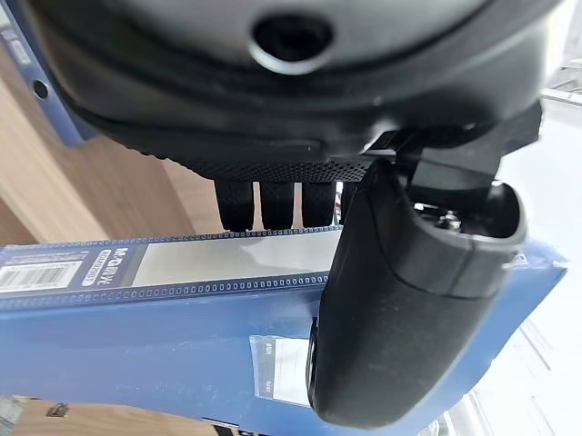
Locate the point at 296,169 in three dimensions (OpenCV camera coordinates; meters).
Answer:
(-0.003, -0.020, 0.094)

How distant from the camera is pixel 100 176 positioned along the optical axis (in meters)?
0.434

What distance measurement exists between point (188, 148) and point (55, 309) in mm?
84

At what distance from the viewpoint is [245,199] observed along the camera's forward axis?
12.6 centimetres

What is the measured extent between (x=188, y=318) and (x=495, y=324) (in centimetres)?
13.3

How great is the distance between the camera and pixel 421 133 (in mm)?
61

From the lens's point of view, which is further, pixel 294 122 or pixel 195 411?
pixel 195 411

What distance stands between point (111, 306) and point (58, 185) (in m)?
0.389

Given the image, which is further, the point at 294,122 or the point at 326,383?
the point at 326,383

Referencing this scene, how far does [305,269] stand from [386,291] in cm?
4.6

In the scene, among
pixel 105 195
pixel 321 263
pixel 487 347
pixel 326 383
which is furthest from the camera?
pixel 105 195

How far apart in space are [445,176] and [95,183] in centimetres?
50.8

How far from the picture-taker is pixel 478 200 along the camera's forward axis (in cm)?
6.3

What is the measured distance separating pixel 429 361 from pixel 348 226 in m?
0.040

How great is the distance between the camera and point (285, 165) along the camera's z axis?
0.090m

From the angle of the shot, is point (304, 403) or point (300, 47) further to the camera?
point (304, 403)

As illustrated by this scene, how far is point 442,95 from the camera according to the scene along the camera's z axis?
50mm

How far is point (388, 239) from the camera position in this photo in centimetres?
5.8

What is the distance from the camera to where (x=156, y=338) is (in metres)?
0.108

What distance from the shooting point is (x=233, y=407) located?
14.3 cm

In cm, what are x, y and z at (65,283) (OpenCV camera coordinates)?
(-8.8, 2.0, 10.2)

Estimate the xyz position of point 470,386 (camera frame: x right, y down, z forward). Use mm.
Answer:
(99, 94, 165)

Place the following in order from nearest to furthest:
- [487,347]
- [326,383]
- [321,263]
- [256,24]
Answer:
1. [256,24]
2. [326,383]
3. [321,263]
4. [487,347]
